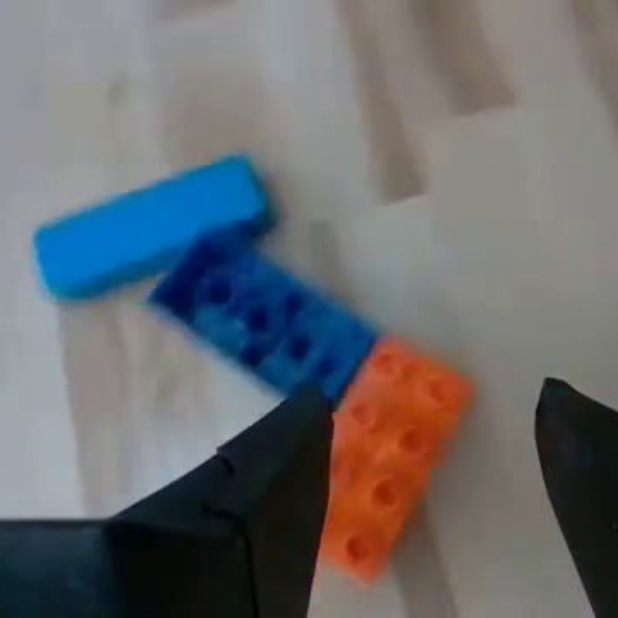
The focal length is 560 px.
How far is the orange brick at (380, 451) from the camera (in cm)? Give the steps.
Physical size ~ 6.2 cm
Opposite edges: (328, 559), (428, 355)
Size in the image = sqrt((428 - 328)**2 + (559 - 355)**2) = 227 px
Distance from the camera = focal length * physical size / size in the image = 560 * 6.2 / 227 = 15.3 cm
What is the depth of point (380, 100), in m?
0.206
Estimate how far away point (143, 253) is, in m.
0.177
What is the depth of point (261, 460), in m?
0.073
